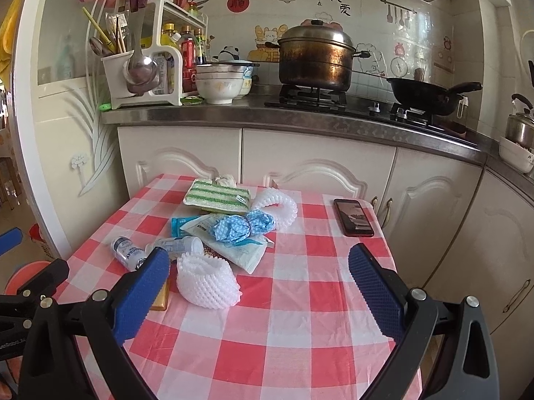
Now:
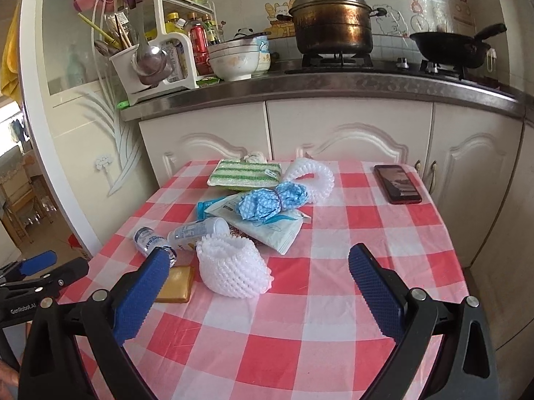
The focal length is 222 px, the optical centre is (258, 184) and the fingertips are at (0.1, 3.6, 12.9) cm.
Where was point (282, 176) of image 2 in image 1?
[251, 203]
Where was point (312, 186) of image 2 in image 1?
[276, 215]
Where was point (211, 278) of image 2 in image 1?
[190, 291]
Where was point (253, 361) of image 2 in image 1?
[227, 362]
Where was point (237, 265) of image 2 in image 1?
[214, 282]
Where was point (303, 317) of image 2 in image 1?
[267, 328]
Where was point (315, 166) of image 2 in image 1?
[282, 198]
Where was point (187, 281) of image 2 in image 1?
[165, 291]
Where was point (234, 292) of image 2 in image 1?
[209, 303]
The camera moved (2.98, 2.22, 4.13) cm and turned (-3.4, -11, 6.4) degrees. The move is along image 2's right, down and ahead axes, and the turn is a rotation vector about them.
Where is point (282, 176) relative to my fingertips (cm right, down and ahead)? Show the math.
Same point in image 1: (251, 203)
Lens distortion: small
With the camera's turn undone = (251, 203) rotated by (3.4, 11, -6.4) degrees = (295, 188)
Parallax in x = 295 - 282 = 13 px
Pixels from centre = 295 - 258 = 37 px
Depth = (focal length * move right - pixels from centre * move ahead) / parallax = (222 * 2.98 - 37 * 4.13) / 13 = (661.56 - 152.81) / 13 = 508.75 / 13 = 39.1 cm
Right of the camera = (x - centre x) * depth / focal length = (282 - 258) * 39.1 / 222 = 4.2 cm
Down from the camera = (y - centre y) * depth / focal length = (176 - 184) * 39.1 / 222 = -1.4 cm
Offset = (right, down, depth) - fingertips = (4.2, -1.4, 39.1) - (0.1, 3.6, 12.9) = (4.1, -5.0, 26.2) cm
Would the fingertips close on that exact spot? no
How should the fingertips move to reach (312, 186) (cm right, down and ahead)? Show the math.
Same point in image 1: (276, 215)
Lens distortion: too large to triangulate
Depth: about 37.1 cm
Right of the camera = (x - centre x) * depth / focal length = (312 - 258) * 37.1 / 222 = 9.0 cm
Down from the camera = (y - centre y) * depth / focal length = (186 - 184) * 37.1 / 222 = 0.3 cm
Offset = (right, down, depth) - fingertips = (9.0, 0.3, 37.1) - (0.1, 3.6, 12.9) = (8.9, -3.3, 24.2) cm
Would the fingertips close on that exact spot? no
